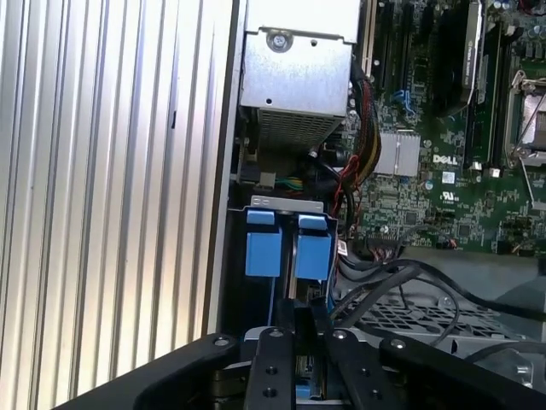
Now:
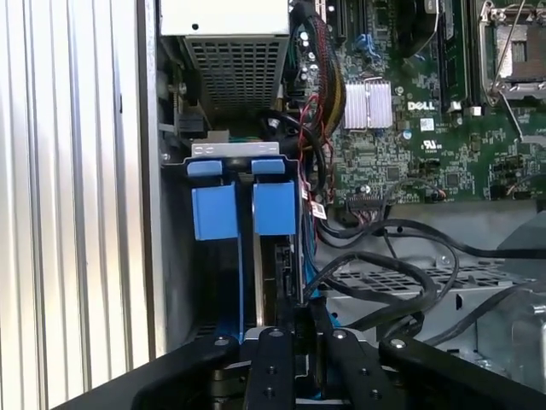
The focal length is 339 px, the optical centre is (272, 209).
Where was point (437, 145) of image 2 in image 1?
[454, 197]
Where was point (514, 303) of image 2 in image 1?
[501, 360]
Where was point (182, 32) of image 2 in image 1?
[258, 105]
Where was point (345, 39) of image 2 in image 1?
[385, 91]
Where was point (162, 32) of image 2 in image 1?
[241, 103]
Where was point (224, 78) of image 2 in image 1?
[280, 130]
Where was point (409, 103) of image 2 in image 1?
[435, 156]
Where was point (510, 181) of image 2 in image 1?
[517, 238]
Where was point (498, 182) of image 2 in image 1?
[506, 238]
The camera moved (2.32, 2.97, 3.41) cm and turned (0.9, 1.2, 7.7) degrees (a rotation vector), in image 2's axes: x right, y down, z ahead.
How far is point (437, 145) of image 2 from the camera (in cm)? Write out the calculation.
Same point in image 1: (454, 197)
Lens distortion: small
Corrected for the turn = (454, 197) rotated by (-0.9, -1.2, -7.7) degrees = (442, 179)
Shift in y = 179 − 145 = 34 px
Pixels from centre = 179 − 209 = -30 px
Depth = (focal length × move down − pixels from centre × move ahead) / shift = (339 × 2.97 − (-30) × 3.41) / 34 = (1006.83 − (-102.3)) / 34 = 1109.13 / 34 = 32.6 cm
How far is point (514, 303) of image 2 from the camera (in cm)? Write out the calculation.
Same point in image 1: (501, 360)
Lens distortion: small
Corrected for the turn = (501, 360) rotated by (-0.9, -1.2, -7.7) degrees = (510, 333)
Shift in y = 333 − 303 = 30 px
Pixels from centre = 333 − 209 = 124 px
Depth = (focal length × move down − pixels from centre × move ahead) / shift = (339 × 2.97 − 124 × 3.41) / 30 = (1006.83 − 422.84) / 30 = 583.99 / 30 = 19.5 cm
